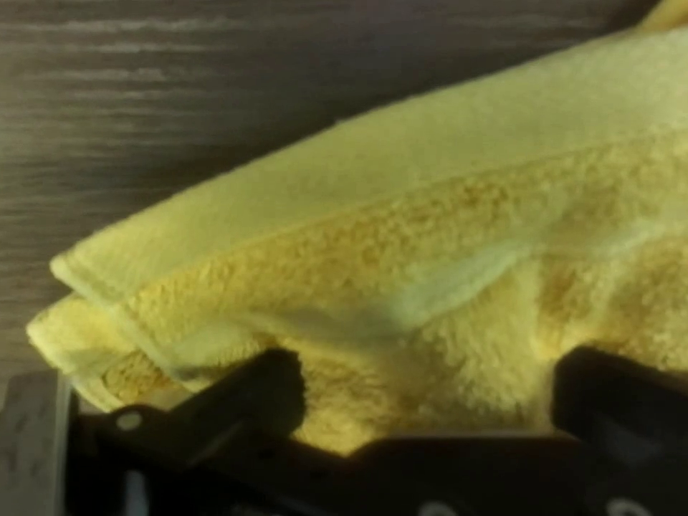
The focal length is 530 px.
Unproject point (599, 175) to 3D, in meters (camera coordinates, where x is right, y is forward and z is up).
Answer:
(0.056, 0.118, 0.018)

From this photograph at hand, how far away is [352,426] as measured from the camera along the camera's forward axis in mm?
142

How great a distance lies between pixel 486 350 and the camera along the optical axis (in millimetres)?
131

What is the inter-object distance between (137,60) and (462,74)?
0.234ft

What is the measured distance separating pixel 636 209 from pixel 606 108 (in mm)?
24

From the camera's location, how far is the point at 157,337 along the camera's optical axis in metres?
0.129

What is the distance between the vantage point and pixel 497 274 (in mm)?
128

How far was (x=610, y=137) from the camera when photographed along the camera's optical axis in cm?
11.5

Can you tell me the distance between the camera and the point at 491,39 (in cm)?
11.4

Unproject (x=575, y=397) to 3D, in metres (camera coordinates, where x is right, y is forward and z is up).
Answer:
(0.055, 0.127, -0.033)

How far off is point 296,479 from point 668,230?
10.3cm

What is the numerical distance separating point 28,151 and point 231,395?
0.076 metres

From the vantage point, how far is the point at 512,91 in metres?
0.115

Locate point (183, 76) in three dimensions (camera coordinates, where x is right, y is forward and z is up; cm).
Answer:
(-3.6, 11.6, 4.0)

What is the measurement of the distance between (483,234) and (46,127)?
0.104 meters

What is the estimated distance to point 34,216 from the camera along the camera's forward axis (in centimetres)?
13.1

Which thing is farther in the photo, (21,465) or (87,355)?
(87,355)

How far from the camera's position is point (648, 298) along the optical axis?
131mm

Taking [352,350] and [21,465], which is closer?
[21,465]
